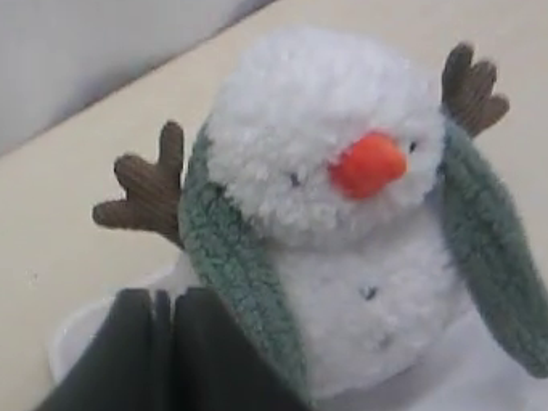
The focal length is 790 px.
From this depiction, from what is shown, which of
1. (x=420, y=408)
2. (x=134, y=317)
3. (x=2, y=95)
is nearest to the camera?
(x=134, y=317)

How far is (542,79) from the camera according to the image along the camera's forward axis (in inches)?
25.39

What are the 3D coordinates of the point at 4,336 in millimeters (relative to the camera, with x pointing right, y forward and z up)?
(-169, 486, -83)

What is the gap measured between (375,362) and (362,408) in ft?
0.299

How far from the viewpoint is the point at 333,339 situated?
0.360 m

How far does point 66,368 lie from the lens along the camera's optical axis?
0.470 m

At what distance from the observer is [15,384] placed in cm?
46.4

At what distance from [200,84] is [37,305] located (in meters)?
0.242

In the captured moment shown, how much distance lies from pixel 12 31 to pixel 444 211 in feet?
1.118

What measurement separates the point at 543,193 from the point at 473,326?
128mm

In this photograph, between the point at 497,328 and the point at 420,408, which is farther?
the point at 420,408

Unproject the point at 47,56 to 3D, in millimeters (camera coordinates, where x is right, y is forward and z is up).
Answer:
(-171, 581, 113)

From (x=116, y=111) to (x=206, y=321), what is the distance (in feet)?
1.803

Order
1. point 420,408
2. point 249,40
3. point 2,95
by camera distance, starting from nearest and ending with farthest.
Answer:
point 420,408
point 2,95
point 249,40

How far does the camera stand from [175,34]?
2.196 ft

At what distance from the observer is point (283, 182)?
1.080 ft

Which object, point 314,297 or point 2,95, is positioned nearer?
point 314,297

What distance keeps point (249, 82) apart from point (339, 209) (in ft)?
0.212

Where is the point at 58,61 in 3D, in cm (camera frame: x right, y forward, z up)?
(-16.5, 59.2, 11.1)

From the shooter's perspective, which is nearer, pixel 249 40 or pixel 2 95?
pixel 2 95

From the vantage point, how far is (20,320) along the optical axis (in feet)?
1.624

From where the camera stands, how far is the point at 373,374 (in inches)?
14.81

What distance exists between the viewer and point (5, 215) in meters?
0.556
